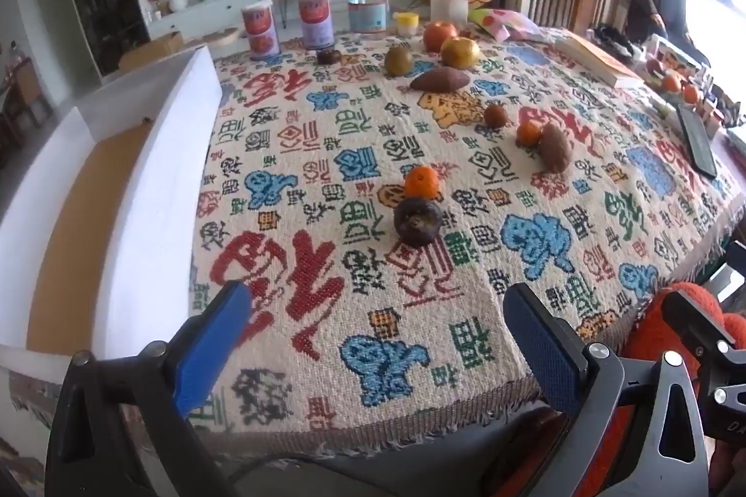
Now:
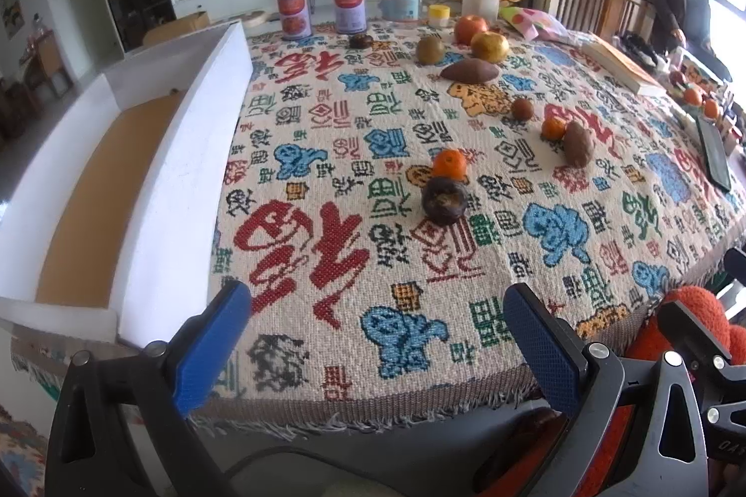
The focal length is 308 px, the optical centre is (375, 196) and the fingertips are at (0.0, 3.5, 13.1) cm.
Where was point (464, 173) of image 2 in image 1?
[437, 189]
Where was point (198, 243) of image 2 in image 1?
[176, 277]
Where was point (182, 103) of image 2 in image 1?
[150, 133]
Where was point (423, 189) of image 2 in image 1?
[395, 211]
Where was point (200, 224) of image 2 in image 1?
[176, 258]
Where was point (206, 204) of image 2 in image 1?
[181, 239]
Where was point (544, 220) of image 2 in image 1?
[523, 232]
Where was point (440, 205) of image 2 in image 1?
[413, 227]
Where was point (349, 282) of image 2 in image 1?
[326, 312]
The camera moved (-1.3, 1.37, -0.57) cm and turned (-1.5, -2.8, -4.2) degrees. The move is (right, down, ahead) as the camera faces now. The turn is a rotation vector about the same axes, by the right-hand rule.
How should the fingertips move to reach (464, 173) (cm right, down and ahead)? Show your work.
In image 1: (437, 189)
Lens distortion: too large to triangulate
Depth by eye ≈ 28.6 cm
Right of the camera ≈ 8.6 cm
Down from the camera ≈ -2.2 cm
Offset = (right, down, depth) - fingertips = (8.6, -2.2, 28.6) - (0.0, 3.5, 13.1) = (8.6, -5.7, 15.5) cm
Between the fingers? no
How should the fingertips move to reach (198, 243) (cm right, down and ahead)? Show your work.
In image 1: (176, 277)
Lens distortion: too large to triangulate
Depth by eye ≈ 22.8 cm
Right of the camera ≈ -14.9 cm
Down from the camera ≈ 4.0 cm
Offset = (right, down, depth) - fingertips = (-14.9, 4.0, 22.8) - (0.0, 3.5, 13.1) = (-14.9, 0.5, 9.7) cm
Between the fingers? no
